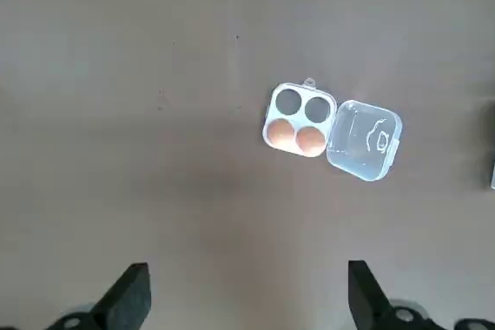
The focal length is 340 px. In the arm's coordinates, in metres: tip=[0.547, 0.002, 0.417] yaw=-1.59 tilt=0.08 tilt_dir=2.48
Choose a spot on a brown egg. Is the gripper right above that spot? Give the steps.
Brown egg: pixel (310, 139)
Spot straight below the gripper: (276, 138)
Gap right in the image ≈ 0.051 m
Gap up in the image ≈ -0.001 m
Image right, in the arm's axes = (cos(yaw), sin(yaw)) = (cos(-1.59), sin(-1.59)) = (-0.019, -1.000)
Image up, in the arm's axes = (-sin(yaw), cos(yaw)) = (1.000, -0.019)
Move = gap right × image right + gap up × image up = 0.051 × (-0.019, -1.000) + (-0.001) × (1.000, -0.019) = (-0.002, -0.051) m
Target = tip + move = (0.547, 0.002) + (-0.002, -0.051) = (0.545, -0.049) m
Length of the move = √((-0.002)² + (-0.051)²) = 0.051 m
Lined up (within 0.02 m)? 0.051 ≥ 0.02, so no
